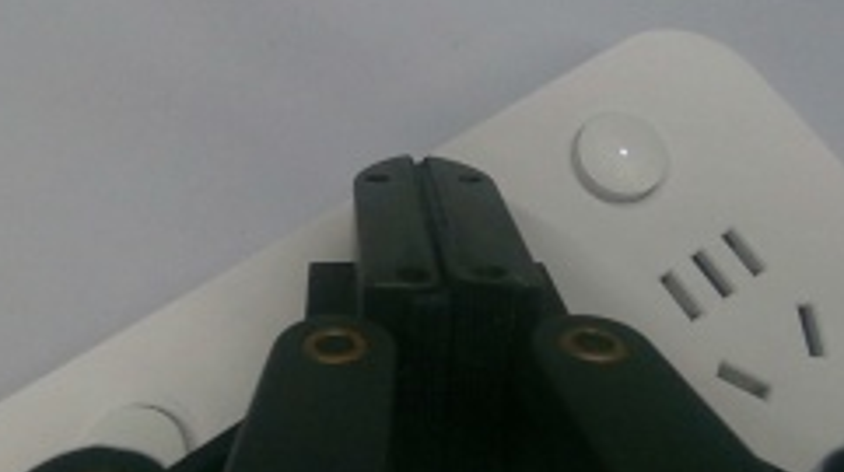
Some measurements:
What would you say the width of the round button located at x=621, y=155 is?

It measures about 1.5 cm.

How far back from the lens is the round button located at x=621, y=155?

11.6 cm, roughly.

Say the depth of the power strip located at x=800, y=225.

The power strip located at x=800, y=225 sits about 11.4 cm away.

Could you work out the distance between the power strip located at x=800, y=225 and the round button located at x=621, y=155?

Approximately 2.8 cm.

